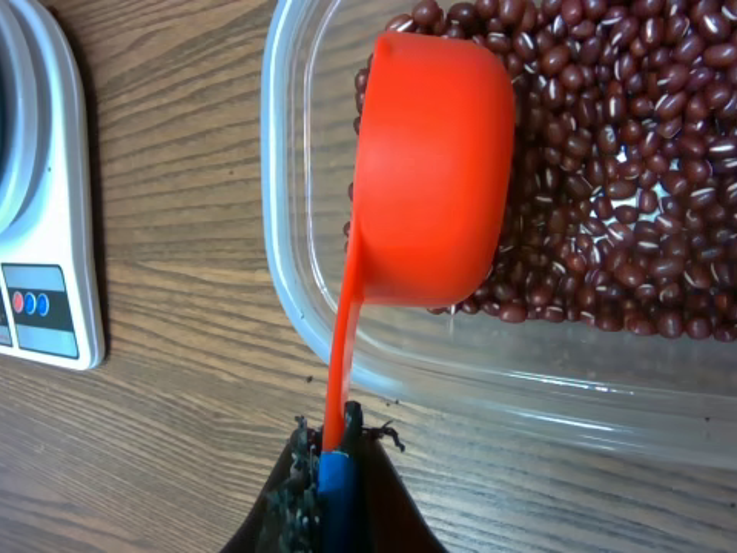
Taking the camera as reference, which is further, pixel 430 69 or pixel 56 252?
pixel 56 252

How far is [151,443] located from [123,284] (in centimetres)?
9.0

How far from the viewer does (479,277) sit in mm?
104

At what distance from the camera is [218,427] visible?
0.249 meters

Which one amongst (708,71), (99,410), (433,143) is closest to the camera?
(433,143)

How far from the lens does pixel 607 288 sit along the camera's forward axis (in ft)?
0.453

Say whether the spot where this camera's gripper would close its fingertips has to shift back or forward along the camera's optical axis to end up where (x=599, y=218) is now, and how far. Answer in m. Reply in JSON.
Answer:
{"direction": "forward", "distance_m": 0.042}

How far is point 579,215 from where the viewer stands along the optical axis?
5.45 inches

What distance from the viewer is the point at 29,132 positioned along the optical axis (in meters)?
0.250

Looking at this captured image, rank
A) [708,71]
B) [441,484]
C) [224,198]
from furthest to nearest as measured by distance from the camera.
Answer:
1. [224,198]
2. [441,484]
3. [708,71]

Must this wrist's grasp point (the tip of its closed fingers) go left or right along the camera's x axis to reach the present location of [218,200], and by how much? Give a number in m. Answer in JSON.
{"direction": "left", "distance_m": 0.068}

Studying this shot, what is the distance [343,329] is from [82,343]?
24.6cm

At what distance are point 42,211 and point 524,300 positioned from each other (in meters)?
0.260

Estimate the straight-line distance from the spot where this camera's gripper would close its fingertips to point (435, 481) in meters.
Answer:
0.113

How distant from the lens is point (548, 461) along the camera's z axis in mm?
174

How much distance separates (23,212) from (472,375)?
0.258 metres

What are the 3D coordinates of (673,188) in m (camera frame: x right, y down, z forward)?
(0.077, -0.022, 0.128)

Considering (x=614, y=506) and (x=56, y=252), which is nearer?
(x=614, y=506)

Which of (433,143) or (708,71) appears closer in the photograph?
(433,143)

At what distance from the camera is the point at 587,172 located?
13.5 centimetres

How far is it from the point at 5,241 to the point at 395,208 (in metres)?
0.297

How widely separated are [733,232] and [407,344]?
10.9 centimetres

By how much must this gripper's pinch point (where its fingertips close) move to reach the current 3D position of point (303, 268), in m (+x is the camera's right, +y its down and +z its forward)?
(-0.013, -0.037, 0.034)

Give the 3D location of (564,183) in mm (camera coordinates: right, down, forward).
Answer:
(54, -25, 138)

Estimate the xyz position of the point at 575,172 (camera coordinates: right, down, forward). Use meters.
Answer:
(0.056, -0.028, 0.136)

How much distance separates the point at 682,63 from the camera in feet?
0.401

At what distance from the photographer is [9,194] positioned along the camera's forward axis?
0.259 m
